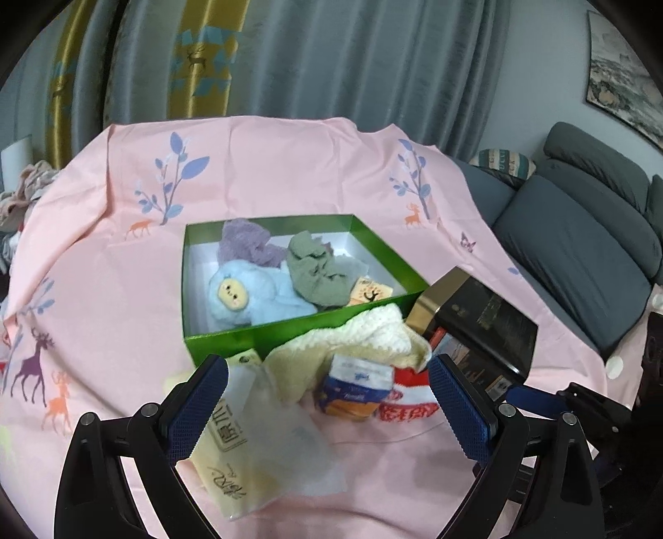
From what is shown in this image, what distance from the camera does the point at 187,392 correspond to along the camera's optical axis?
0.074 meters

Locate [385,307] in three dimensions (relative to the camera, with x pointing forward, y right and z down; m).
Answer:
(0.245, 0.054, 0.024)

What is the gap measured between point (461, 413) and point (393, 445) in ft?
0.555

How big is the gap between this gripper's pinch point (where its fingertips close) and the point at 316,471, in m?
0.089

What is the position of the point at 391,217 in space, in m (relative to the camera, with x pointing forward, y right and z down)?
(0.572, 0.145, -0.153)

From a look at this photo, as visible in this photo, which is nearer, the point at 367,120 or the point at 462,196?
the point at 462,196

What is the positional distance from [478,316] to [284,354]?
197 mm

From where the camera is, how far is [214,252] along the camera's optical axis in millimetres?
347

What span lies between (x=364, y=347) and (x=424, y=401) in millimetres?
81

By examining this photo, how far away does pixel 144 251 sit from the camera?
12.99 inches

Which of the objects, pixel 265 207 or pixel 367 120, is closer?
pixel 265 207

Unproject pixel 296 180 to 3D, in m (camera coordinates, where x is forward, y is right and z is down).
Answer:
(0.509, -0.070, -0.217)

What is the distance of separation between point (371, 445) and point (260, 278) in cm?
18.9

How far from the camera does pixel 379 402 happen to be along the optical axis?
0.190 m

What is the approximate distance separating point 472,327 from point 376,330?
9.6 centimetres

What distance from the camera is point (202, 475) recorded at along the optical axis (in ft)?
0.384

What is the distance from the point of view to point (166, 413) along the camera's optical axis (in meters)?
0.062

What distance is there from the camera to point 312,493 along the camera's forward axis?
4.81 inches

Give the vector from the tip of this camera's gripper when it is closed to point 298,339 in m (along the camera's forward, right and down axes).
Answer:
(0.091, -0.027, 0.015)

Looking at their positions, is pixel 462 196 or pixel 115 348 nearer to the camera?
pixel 115 348

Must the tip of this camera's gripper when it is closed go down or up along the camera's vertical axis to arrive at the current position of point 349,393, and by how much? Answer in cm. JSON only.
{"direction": "down", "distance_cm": 5.1}

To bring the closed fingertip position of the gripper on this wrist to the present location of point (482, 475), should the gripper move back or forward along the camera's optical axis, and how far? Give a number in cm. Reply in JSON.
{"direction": "back", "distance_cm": 8.9}

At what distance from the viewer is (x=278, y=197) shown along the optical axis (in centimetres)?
50.0

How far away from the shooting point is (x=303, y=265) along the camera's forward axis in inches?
10.40

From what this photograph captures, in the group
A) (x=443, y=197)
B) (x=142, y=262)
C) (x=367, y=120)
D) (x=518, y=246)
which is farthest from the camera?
(x=367, y=120)

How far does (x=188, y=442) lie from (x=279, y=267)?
229mm

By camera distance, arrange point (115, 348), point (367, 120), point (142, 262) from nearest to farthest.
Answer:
1. point (115, 348)
2. point (142, 262)
3. point (367, 120)
